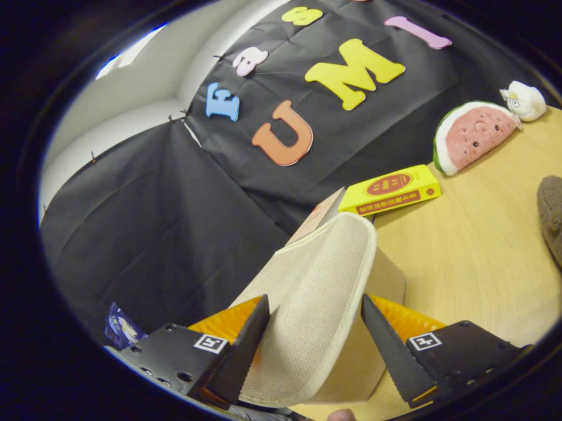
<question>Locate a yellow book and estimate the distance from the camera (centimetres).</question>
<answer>(391, 190), 40.9 cm</answer>
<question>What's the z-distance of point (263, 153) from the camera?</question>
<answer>101.5 cm</answer>
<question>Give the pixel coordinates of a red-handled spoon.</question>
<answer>There isn't a red-handled spoon in this view.</answer>
